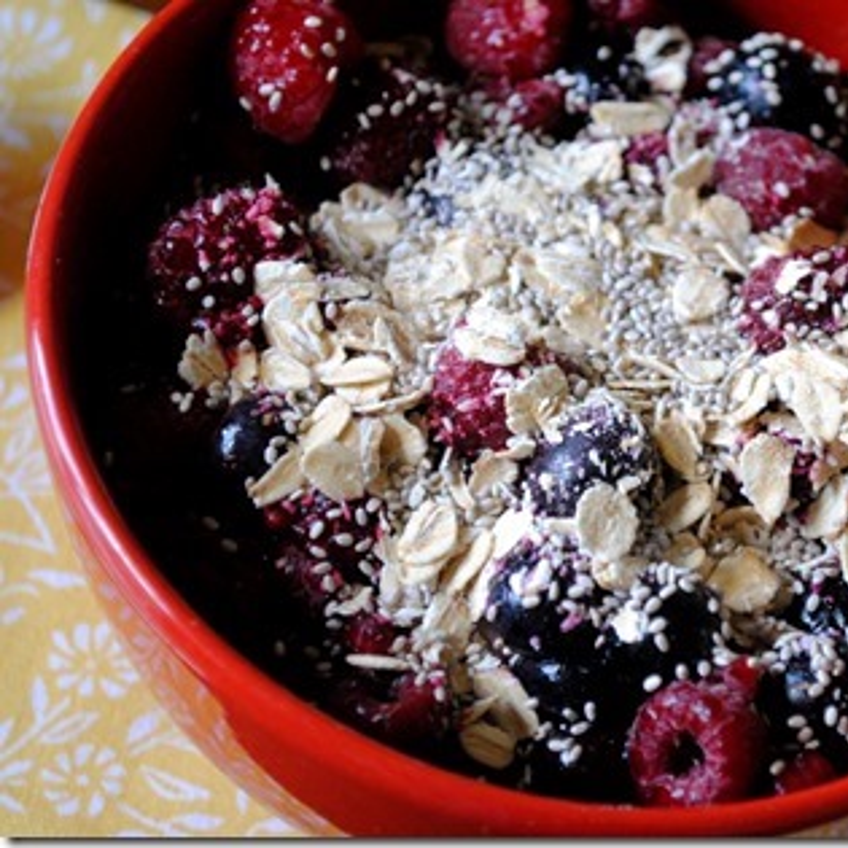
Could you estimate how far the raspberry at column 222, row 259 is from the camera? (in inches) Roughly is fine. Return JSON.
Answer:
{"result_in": 12}
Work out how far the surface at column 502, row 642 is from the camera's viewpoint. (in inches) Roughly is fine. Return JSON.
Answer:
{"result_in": 11}
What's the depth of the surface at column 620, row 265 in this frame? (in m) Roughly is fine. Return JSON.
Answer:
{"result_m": 0.31}
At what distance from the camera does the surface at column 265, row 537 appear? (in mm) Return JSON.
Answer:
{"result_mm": 287}
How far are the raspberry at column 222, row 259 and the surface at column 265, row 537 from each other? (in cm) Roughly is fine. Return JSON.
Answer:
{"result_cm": 3}
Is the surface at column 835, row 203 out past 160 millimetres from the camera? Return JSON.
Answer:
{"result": true}
